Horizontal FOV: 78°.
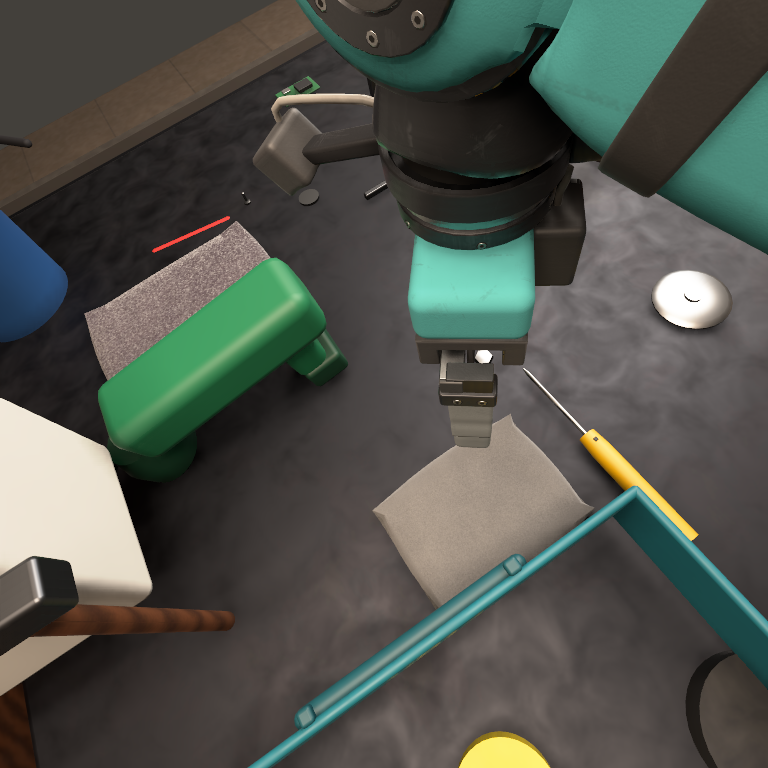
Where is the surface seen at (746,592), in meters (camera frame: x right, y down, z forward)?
(0.385, 0.222, 0.503)

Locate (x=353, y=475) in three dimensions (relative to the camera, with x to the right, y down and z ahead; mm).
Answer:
(-41, 124, 641)

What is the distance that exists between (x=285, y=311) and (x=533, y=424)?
0.35 metres

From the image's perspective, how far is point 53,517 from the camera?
16.31 inches

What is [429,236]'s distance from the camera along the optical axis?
184 mm

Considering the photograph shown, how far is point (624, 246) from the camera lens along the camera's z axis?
0.72 metres

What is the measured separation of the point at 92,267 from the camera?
0.93m

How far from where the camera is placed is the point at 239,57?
274.3cm

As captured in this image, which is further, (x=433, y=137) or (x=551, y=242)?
(x=551, y=242)

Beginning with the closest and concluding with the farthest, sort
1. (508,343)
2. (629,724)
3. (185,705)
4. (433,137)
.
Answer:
(433,137)
(508,343)
(629,724)
(185,705)

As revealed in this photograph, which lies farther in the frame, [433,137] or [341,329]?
[341,329]

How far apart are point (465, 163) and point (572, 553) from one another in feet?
1.71

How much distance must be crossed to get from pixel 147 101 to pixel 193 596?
303.9 cm

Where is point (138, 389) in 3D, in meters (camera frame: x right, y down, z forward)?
(-0.297, 0.007, 0.572)

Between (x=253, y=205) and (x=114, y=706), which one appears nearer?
(x=114, y=706)

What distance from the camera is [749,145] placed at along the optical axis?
3.66 inches

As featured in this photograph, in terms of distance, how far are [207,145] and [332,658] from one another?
3.373ft

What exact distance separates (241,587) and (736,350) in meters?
0.71

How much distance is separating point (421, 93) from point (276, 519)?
0.59m

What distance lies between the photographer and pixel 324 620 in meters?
0.57

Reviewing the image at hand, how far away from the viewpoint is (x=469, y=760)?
0.46 m

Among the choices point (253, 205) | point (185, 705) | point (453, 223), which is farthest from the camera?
point (253, 205)

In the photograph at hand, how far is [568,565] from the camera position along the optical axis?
545 mm
